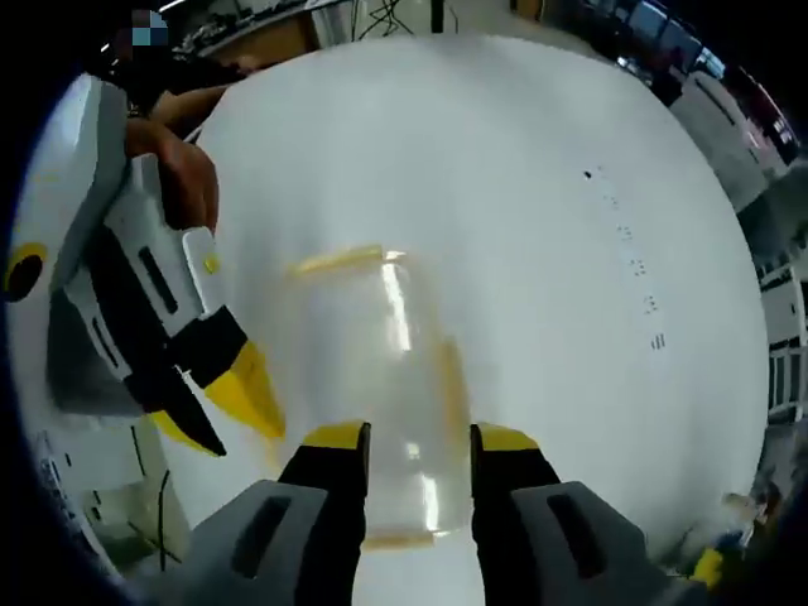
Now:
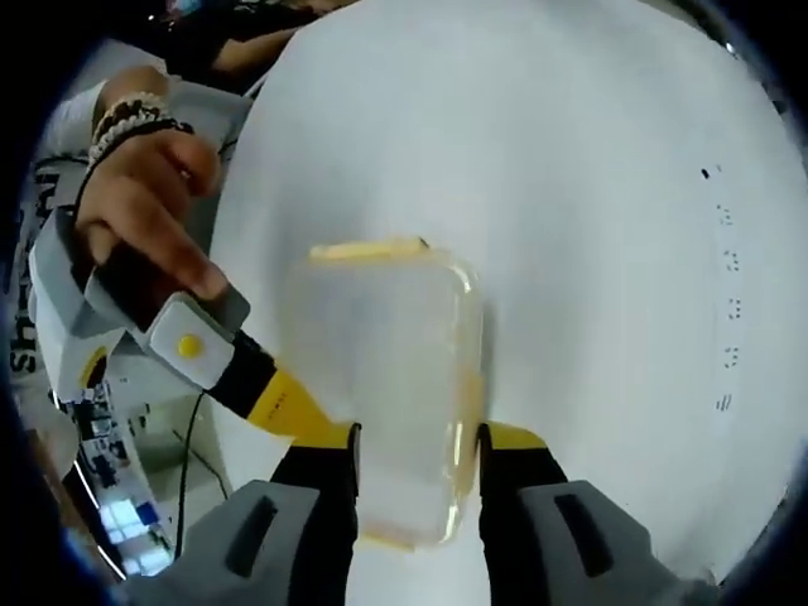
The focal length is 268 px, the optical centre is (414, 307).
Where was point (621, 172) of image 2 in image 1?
[519, 189]
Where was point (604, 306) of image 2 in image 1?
[524, 290]
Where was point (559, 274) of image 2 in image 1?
[483, 273]
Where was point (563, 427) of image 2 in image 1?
[523, 395]
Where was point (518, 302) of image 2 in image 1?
[454, 301]
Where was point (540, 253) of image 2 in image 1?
[465, 260]
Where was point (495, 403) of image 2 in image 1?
[457, 390]
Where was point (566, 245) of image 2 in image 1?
[483, 251]
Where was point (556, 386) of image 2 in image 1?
[505, 362]
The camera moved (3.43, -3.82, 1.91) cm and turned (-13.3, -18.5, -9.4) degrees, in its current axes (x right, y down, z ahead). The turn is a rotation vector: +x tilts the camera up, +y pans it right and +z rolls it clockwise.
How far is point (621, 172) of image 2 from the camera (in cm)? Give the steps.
Match in image 1: (519, 189)
Lens distortion: too large to triangulate
Estimated depth ~ 14.1 cm
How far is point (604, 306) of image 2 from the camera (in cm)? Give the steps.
Match in image 1: (524, 290)
Lens distortion: too large to triangulate
Estimated depth ~ 15.0 cm
